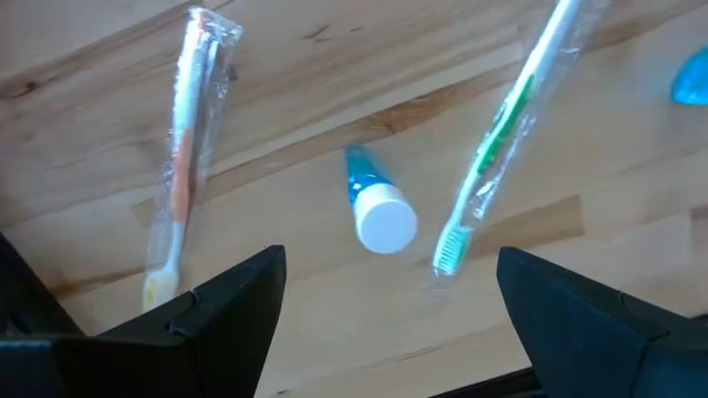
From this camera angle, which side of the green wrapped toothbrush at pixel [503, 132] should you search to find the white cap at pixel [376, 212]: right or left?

left

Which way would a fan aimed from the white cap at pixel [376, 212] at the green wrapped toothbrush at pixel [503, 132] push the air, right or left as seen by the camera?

right

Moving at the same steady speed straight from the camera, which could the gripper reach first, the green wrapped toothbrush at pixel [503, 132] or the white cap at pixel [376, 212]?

the white cap

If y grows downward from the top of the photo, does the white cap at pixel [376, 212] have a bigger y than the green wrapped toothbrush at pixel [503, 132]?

yes

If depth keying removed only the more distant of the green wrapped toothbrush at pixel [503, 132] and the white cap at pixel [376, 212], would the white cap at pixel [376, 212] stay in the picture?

yes

